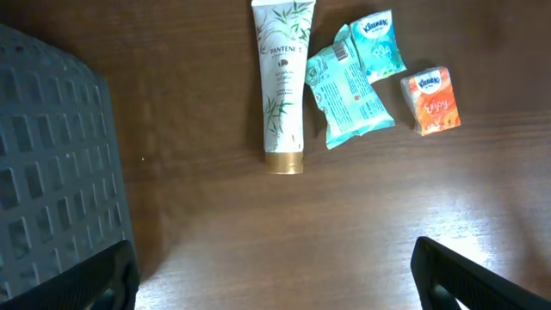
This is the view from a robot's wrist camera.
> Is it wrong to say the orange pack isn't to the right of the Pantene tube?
yes
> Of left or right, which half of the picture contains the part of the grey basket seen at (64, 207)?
left
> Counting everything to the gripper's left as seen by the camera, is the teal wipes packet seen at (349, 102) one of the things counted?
no
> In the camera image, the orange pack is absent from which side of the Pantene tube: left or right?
left
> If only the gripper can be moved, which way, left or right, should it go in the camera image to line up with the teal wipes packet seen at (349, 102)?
right
